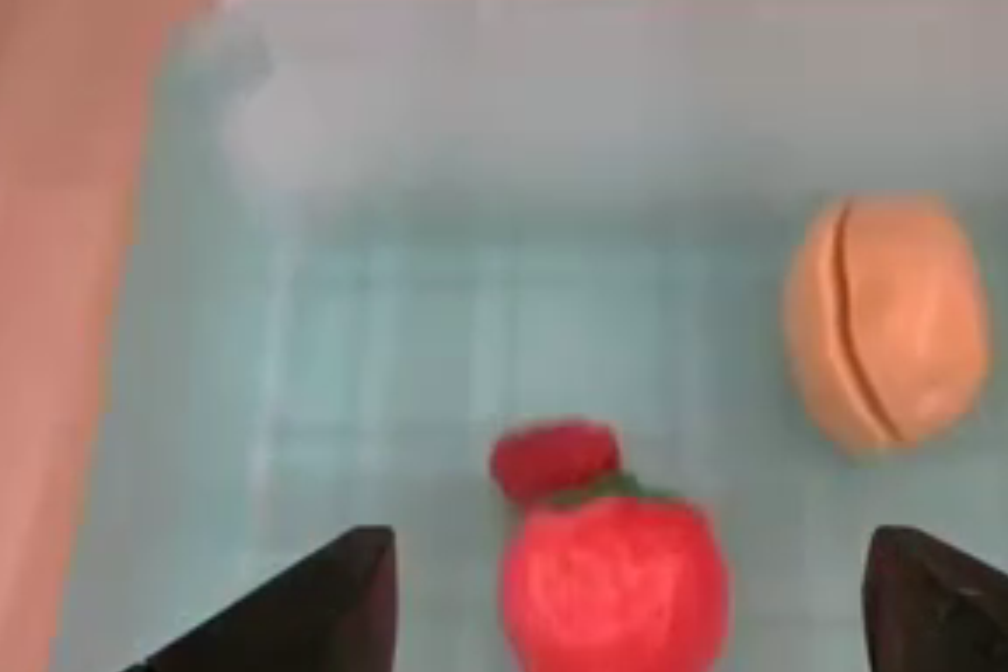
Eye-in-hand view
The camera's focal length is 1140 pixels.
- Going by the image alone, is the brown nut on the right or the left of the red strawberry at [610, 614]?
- Right
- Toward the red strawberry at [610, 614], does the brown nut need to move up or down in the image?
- Down
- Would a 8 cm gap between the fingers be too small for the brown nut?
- No
